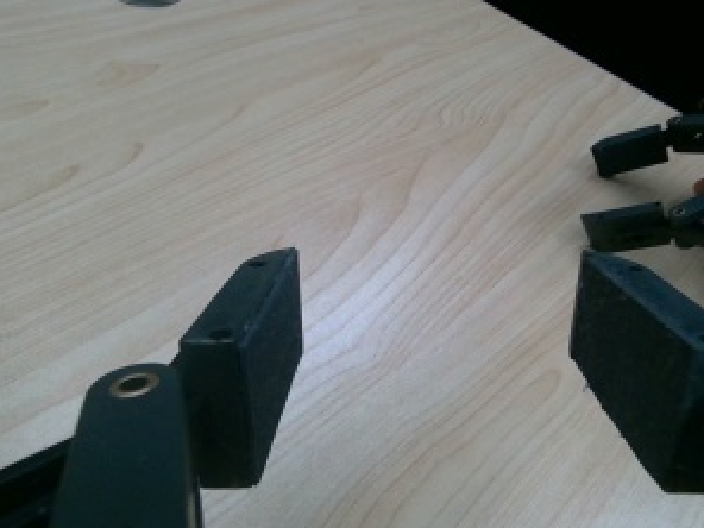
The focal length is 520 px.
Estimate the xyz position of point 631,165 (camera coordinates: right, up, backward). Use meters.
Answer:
(0.170, 0.060, -0.301)

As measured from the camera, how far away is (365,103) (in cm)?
32.8

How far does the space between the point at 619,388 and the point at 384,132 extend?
0.25m

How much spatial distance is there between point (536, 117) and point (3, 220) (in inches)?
12.23

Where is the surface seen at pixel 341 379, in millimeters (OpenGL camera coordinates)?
(-4, -46, -206)

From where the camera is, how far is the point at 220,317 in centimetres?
7.8

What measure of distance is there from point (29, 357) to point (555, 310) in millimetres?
220

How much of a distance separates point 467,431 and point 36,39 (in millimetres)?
335

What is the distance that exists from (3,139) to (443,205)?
0.735ft

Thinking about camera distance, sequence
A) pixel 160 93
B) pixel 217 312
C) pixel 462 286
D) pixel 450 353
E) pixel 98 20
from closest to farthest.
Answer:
pixel 217 312 → pixel 450 353 → pixel 462 286 → pixel 160 93 → pixel 98 20

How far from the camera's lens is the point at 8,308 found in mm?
208

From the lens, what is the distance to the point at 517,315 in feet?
0.78

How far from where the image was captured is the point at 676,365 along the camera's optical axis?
0.07 metres

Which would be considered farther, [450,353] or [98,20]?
[98,20]

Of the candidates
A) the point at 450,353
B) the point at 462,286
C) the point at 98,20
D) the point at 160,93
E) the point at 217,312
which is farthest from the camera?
the point at 98,20

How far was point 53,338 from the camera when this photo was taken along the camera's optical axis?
20.2 cm

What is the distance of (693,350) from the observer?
0.07 metres

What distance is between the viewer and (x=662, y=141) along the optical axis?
11.24 inches

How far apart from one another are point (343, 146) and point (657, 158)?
0.19 metres

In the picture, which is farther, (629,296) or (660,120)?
(660,120)

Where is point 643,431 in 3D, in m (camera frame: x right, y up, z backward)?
(0.045, -0.026, -0.077)

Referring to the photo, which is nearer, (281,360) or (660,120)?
(281,360)

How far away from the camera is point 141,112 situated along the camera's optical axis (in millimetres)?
293
